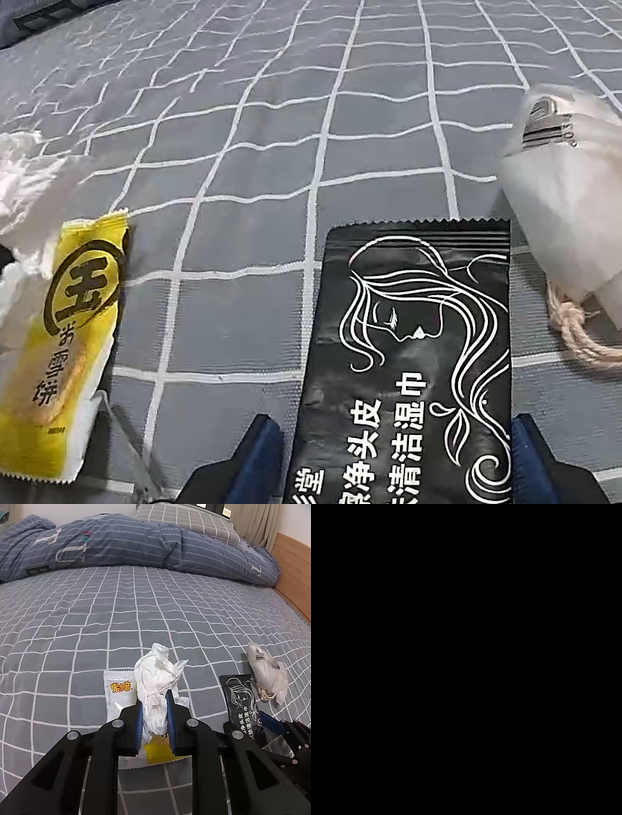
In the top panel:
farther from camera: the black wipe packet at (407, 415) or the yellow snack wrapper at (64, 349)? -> yellow snack wrapper
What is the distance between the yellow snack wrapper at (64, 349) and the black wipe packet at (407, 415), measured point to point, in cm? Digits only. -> 12.1
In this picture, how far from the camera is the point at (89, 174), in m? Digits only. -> 0.231
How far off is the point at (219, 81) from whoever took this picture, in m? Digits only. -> 0.274
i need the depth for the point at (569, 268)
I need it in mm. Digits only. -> 108
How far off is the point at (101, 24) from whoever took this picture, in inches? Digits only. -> 21.1
